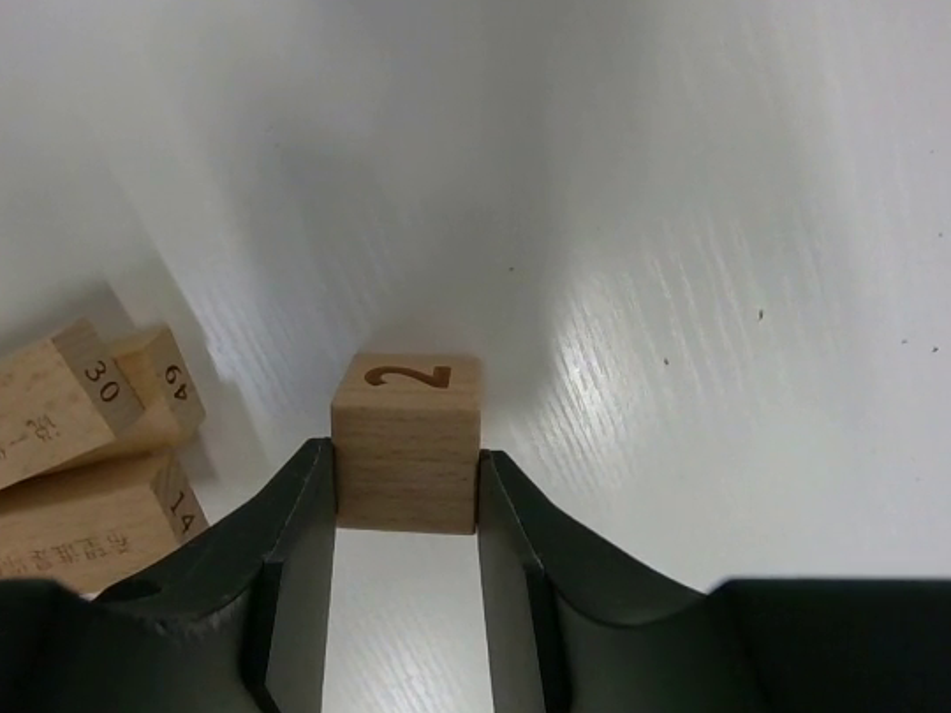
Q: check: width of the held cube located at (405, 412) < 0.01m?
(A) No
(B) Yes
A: A
